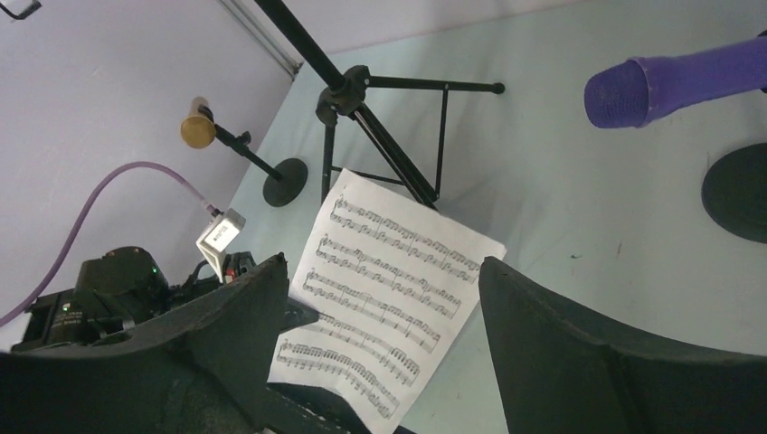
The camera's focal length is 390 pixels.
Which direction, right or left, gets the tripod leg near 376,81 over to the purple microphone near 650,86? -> right
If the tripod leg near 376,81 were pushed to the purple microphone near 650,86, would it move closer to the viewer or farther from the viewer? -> closer
